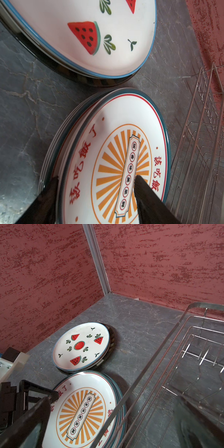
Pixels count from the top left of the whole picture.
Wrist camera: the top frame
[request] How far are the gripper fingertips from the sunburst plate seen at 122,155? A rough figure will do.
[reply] 69 mm.
